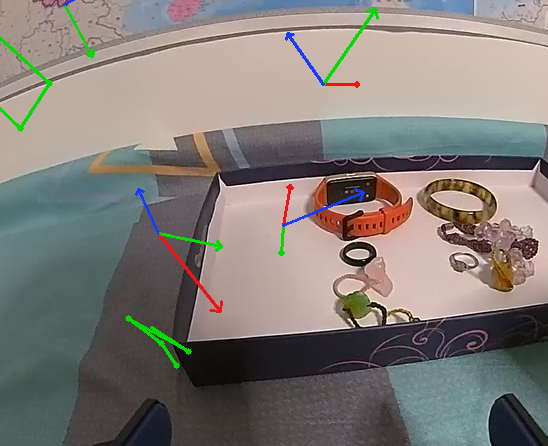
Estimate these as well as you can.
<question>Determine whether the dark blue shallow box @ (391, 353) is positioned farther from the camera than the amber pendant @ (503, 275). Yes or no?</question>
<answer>No.</answer>
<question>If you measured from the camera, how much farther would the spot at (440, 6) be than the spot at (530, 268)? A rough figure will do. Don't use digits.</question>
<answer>Ten centimetres.</answer>
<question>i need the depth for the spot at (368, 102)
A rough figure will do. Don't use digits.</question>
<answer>Thirty-eight centimetres.</answer>
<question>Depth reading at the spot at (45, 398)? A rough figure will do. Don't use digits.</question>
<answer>Eighteen centimetres.</answer>
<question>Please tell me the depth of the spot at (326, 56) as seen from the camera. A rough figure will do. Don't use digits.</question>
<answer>Thirty-six centimetres.</answer>
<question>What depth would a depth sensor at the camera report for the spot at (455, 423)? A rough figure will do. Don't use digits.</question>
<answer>Fourteen centimetres.</answer>
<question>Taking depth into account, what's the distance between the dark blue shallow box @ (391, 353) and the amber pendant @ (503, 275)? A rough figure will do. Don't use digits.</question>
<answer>Nine centimetres.</answer>
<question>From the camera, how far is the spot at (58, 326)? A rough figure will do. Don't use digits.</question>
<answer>Twenty-three centimetres.</answer>
